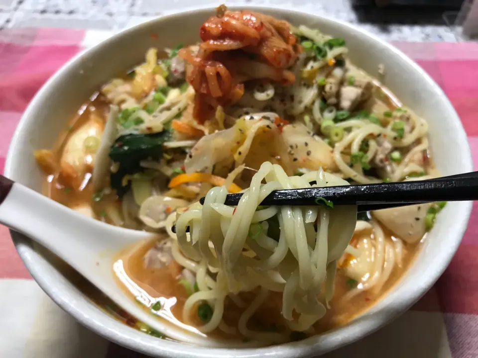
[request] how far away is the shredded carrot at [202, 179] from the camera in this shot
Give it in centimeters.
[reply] 23.4 centimeters
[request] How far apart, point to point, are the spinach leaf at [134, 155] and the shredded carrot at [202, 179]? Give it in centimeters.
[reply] 3.6 centimeters
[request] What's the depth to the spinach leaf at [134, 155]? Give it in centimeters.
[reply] 24.7 centimeters
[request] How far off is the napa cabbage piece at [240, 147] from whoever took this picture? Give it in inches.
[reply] 8.9 inches
